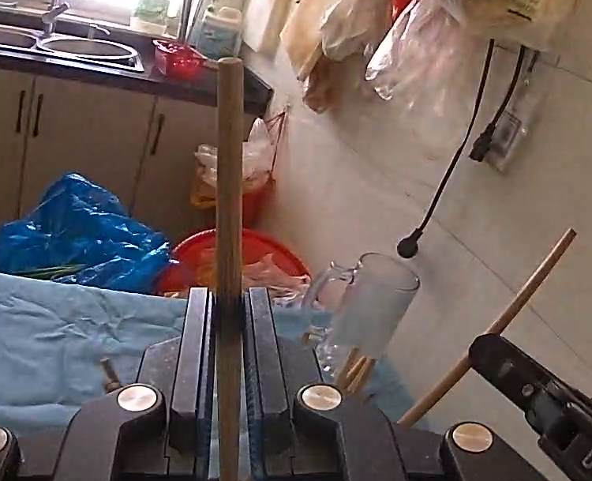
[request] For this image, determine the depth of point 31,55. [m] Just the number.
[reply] 1.155
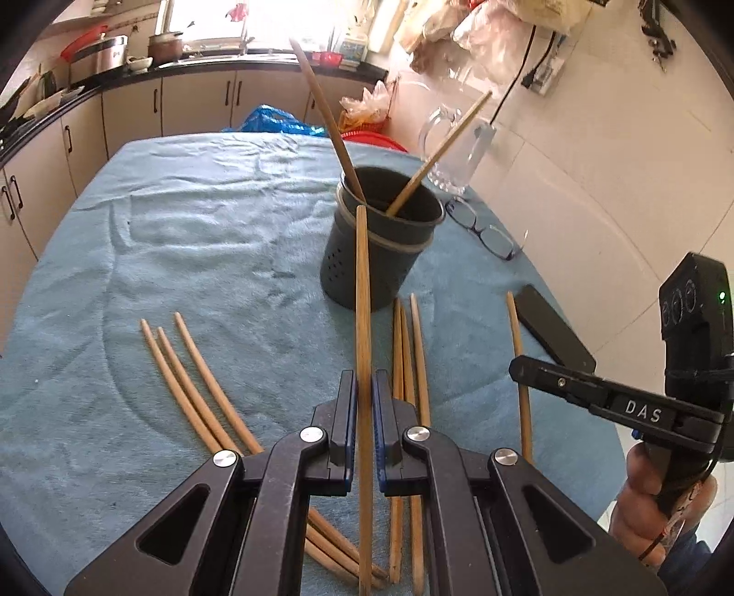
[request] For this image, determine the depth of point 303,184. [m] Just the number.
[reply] 0.347
